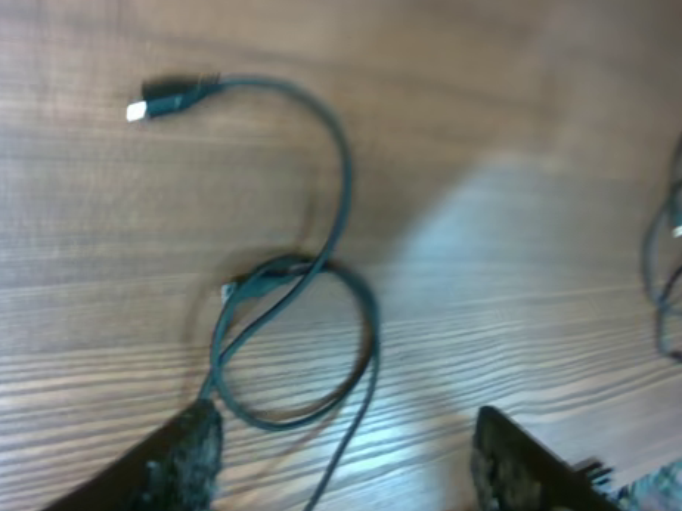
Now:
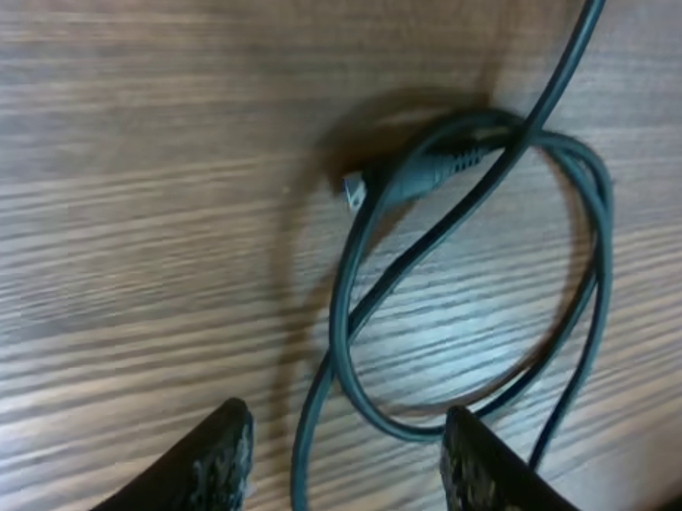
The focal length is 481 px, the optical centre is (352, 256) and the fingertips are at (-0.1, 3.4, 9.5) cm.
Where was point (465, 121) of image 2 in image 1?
[286, 262]
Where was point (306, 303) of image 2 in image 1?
[202, 345]
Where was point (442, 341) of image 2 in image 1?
[280, 374]
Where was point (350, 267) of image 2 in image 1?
[221, 328]
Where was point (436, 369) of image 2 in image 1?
[278, 390]
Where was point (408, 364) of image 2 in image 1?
[259, 385]
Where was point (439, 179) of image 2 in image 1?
[270, 288]
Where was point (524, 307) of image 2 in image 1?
[331, 359]
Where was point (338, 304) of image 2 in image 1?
[214, 346]
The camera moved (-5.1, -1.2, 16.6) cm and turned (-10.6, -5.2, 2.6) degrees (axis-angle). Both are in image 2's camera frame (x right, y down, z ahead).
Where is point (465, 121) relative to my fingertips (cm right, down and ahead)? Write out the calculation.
In image 1: (286, 262)
Lens distortion: small
Corrected for the turn = (286, 262) rotated by (10.6, 5.2, -2.6) degrees = (328, 175)
Shift in x = 328 - 465 = -137 px
Pixels from centre = 328 - 352 = -24 px
Depth = (focal length * move right - pixels from centre * move ahead) / shift = (481 * (-5.1) - (-24) * 16.6) / (-137) = (-2453.1 - (-398.4)) / (-137) = -2054.7 / (-137) = 15.0 cm
Right of the camera = (x - centre x) * depth / focal length = (465 - 352) * 15.0 / 481 = 3.5 cm
Down from the camera = (y - centre y) * depth / focal length = (121 - 256) * 15.0 / 481 = -4.2 cm
From the fingertips = (right, down, depth) - fingertips = (3.5, -4.2, 15.0) - (-0.1, 3.4, 9.5) = (3.6, -7.6, 5.5) cm
Would the fingertips close on that exact spot? no
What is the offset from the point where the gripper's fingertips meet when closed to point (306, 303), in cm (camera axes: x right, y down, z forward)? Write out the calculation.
In image 1: (202, 345)
Lens distortion: small
Corrected for the turn = (202, 345) rotated by (10.6, 5.2, -2.6) degrees = (253, 259)
Shift in x = 253 - 306 = -53 px
Pixels from centre = 253 - 352 = -99 px
Depth = (focal length * move right - pixels from centre * move ahead) / shift = (481 * (-5.1) - (-99) * 16.6) / (-53) = (-2453.1 - (-1643.4)) / (-53) = -809.7 / (-53) = 15.3 cm
Right of the camera = (x - centre x) * depth / focal length = (306 - 352) * 15.3 / 481 = -1.5 cm
Down from the camera = (y - centre y) * depth / focal length = (303 - 256) * 15.3 / 481 = 1.5 cm
From the fingertips = (right, down, depth) - fingertips = (-1.5, 1.5, 15.3) - (-0.1, 3.4, 9.5) = (-1.4, -1.9, 5.8) cm
Would the fingertips close on that exact spot? no
